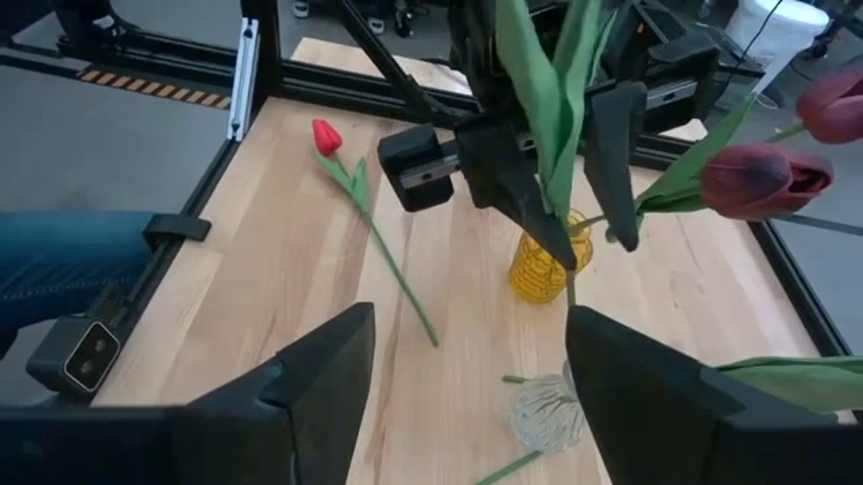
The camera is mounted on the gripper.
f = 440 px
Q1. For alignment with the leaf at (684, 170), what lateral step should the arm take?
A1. Right 0.129 meters

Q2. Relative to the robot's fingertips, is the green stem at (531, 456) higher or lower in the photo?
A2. Lower

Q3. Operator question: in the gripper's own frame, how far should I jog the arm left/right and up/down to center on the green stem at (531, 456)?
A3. Right 0.073 meters, down 0.244 meters

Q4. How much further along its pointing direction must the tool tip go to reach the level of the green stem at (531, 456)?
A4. About 0.188 meters

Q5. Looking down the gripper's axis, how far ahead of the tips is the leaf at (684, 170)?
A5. About 0.146 meters

